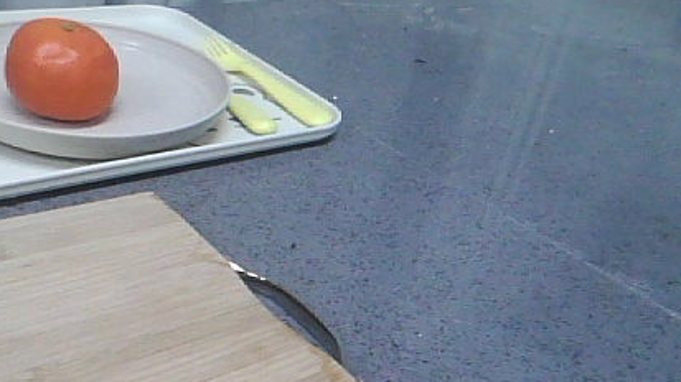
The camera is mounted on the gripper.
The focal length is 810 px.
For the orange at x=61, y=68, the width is 69 millimetres.
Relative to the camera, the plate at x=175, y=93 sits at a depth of 603 millimetres.
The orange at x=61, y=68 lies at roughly 496 millimetres from the camera.
